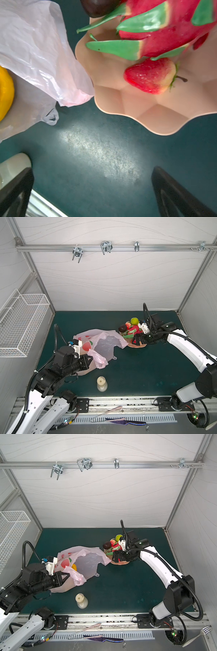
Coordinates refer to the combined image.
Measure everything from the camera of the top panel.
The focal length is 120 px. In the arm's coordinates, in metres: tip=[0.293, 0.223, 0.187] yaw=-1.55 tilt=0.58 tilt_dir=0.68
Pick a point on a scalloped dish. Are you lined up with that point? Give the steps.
Scalloped dish: at (157, 116)
Where the gripper would land: (120, 129)
Offset right in the picture: about 0.062 m
Offset up in the picture: about 0.033 m
Picture right, in the arm's axes = (cos(yaw), sin(yaw)) = (cos(-1.55), sin(-1.55)) = (0.021, -1.000)
Picture up, in the arm's axes = (-sin(yaw), cos(yaw)) = (1.000, 0.021)
Move = offset right * picture right + offset up * picture up = 0.062 * (0.021, -1.000) + 0.033 * (1.000, 0.021) = (0.034, -0.061) m
Target = tip + move = (0.293, 0.223) + (0.034, -0.061) = (0.327, 0.162) m
Distance to move = sqrt(0.034^2 + (-0.061)^2) = 0.070 m
Lined up (within 0.02 m)? 0.070 >= 0.02, so no
